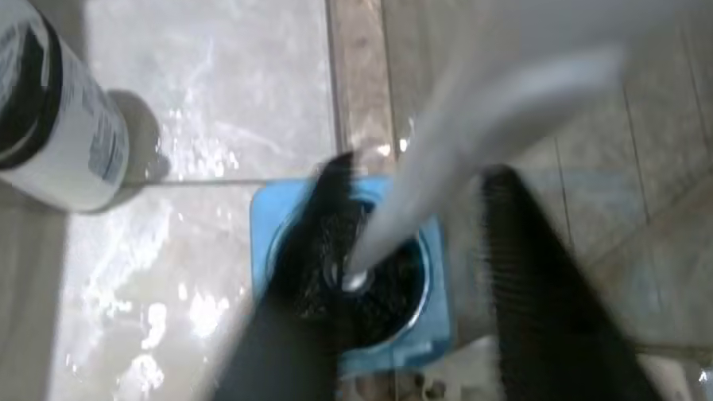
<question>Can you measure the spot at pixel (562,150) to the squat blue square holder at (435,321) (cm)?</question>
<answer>28.4 cm</answer>
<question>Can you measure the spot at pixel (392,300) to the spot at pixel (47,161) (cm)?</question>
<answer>22.1 cm</answer>
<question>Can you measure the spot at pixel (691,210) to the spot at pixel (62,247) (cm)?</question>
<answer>56.3 cm</answer>
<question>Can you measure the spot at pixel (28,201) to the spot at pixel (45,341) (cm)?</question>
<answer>11.1 cm</answer>
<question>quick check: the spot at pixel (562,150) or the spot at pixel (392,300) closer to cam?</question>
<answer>the spot at pixel (392,300)</answer>
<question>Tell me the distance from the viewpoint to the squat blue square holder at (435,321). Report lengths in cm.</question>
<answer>25.9 cm</answer>
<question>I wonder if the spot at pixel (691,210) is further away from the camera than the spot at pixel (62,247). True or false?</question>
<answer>true</answer>
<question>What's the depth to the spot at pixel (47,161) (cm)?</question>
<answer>30.9 cm</answer>
